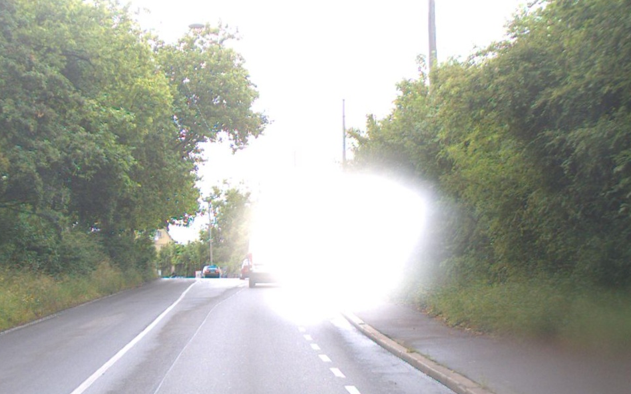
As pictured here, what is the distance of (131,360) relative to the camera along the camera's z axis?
621 inches

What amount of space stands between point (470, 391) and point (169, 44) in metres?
54.2

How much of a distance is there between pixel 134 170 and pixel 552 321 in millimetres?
34638

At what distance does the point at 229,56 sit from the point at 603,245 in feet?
164

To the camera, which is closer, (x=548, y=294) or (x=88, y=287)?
(x=548, y=294)

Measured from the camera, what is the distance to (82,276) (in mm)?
40519

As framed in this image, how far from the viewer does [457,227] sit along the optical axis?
2702cm

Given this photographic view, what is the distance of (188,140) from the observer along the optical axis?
6445 cm

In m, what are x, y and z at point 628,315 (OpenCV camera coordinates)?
(3.73, 1.35, 12.93)

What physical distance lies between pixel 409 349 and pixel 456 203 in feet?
29.5

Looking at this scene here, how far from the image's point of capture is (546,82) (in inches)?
588

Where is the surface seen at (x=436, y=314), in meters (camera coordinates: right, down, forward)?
(2.68, 2.49, 23.92)

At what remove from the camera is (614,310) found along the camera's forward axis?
48.3 ft

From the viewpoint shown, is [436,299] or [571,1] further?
[436,299]

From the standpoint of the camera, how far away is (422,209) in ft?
95.6

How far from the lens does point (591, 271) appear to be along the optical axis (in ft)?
50.6

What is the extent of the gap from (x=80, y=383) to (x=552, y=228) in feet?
25.3

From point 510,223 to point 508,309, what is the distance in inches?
98.7

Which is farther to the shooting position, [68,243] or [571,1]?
[68,243]

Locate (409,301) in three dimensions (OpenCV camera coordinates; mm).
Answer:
(2470, 2620, 28452)

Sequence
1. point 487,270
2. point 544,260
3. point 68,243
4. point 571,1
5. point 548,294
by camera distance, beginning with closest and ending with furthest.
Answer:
point 571,1 < point 548,294 < point 544,260 < point 487,270 < point 68,243

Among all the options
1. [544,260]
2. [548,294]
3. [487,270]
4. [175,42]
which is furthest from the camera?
[175,42]

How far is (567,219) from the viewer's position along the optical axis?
15.7m
